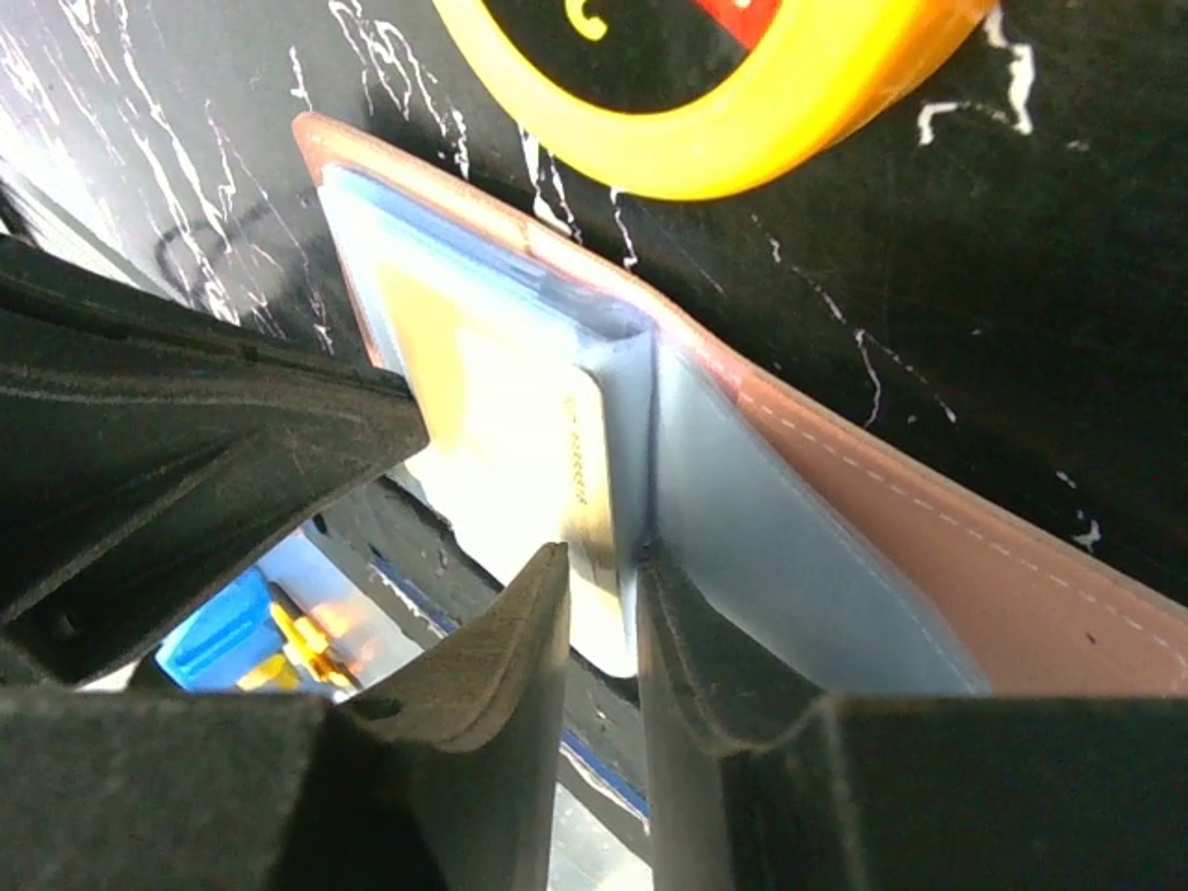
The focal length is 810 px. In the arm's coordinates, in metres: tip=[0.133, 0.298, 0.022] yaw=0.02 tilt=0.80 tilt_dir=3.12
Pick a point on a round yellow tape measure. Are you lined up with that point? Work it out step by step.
Round yellow tape measure: pixel (682, 93)
Going straight down, the gripper lands at: (600, 556)
Offset right in the picture: about 0.021 m
Offset up in the picture: about 0.096 m
Picture right, in the arm's axes = (cos(yaw), sin(yaw)) = (cos(0.02), sin(0.02)) = (1.000, 0.020)
Picture up, in the arm's axes = (-sin(yaw), cos(yaw)) = (-0.020, 1.000)
Move = offset right * picture right + offset up * picture up = 0.021 * (1.000, 0.020) + 0.096 * (-0.020, 1.000) = (0.019, 0.096) m
Goal = tip + move = (0.133, 0.298) + (0.019, 0.096) = (0.152, 0.394) m
Length of the move = sqrt(0.019^2 + 0.096^2) = 0.098 m
Lined up (within 0.02 m)? 0.098 >= 0.02, so no
